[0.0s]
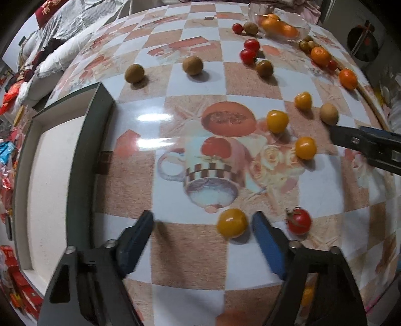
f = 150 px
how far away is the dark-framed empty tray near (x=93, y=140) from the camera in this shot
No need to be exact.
13 cm

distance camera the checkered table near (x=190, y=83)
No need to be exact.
16 cm

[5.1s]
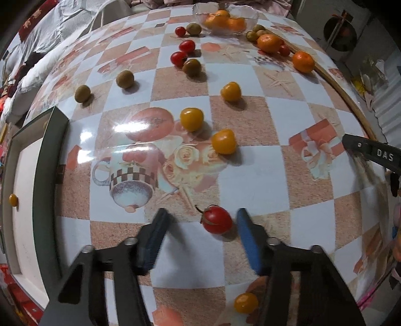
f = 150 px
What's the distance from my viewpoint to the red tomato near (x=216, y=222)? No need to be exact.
11 cm

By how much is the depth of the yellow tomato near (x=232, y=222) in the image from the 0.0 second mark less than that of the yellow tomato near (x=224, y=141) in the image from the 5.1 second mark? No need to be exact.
2 cm

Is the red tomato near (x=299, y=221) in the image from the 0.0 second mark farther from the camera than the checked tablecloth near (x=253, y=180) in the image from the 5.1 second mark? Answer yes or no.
no

